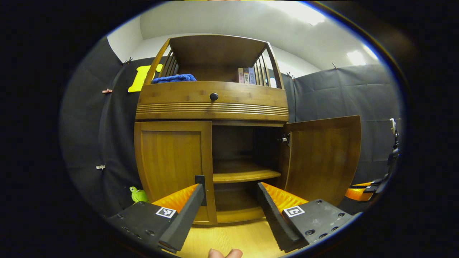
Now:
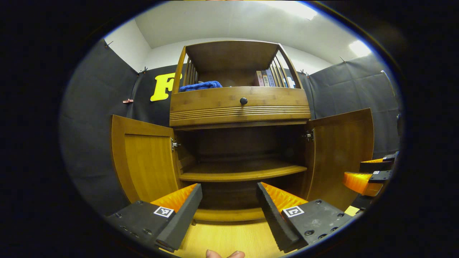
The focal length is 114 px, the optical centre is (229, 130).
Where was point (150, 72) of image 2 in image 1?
[134, 62]
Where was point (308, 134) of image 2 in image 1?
[284, 138]
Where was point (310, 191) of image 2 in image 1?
hidden
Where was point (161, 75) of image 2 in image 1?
[143, 66]
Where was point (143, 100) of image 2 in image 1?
[121, 91]
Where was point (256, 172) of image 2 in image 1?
[225, 175]
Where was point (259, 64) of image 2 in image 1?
[242, 62]
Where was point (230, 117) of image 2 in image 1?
[197, 113]
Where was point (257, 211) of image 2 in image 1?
[229, 214]
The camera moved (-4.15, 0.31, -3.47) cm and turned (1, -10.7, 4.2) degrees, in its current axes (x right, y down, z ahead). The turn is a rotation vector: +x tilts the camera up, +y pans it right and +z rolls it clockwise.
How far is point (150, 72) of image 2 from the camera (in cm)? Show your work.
Same point in image 1: (134, 62)
Lens distortion: too large to triangulate
Depth ~ 83.1 cm
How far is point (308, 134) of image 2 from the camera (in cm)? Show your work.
Same point in image 1: (284, 138)
Lens distortion: too large to triangulate
Depth ~ 37.4 cm
